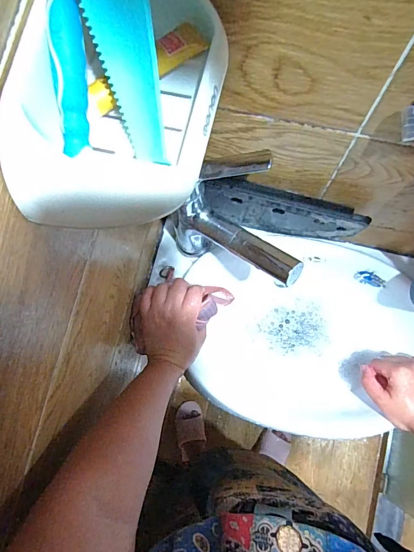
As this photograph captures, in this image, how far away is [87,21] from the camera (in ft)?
0.61

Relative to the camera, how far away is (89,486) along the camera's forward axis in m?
0.25

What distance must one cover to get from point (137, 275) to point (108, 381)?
14.1 cm

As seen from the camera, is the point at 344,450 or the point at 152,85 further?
the point at 344,450

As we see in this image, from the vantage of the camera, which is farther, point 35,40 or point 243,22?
point 243,22

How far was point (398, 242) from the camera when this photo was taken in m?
0.50

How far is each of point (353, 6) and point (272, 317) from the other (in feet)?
1.35

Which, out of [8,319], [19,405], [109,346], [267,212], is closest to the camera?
[8,319]

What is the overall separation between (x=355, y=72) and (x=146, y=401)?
0.33 m

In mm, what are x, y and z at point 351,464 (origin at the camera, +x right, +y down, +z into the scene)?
(505, 665, 1226)

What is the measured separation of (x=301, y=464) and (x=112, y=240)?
1187mm

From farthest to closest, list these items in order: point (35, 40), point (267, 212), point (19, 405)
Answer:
point (267, 212) → point (19, 405) → point (35, 40)

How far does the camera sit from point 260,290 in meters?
0.59

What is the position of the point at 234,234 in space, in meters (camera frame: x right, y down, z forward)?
(0.029, -0.042, 0.405)

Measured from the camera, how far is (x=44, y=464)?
29.7 cm

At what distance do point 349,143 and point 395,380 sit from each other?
29.0cm

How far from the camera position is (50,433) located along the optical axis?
0.30m

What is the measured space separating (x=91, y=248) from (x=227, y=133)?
6.88 inches

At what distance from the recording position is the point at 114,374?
45.5cm

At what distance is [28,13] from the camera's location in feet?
0.62

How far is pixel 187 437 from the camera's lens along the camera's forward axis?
122.4cm

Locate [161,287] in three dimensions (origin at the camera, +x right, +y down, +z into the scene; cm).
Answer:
(-5.8, 1.7, 46.1)

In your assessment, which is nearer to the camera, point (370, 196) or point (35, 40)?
point (35, 40)
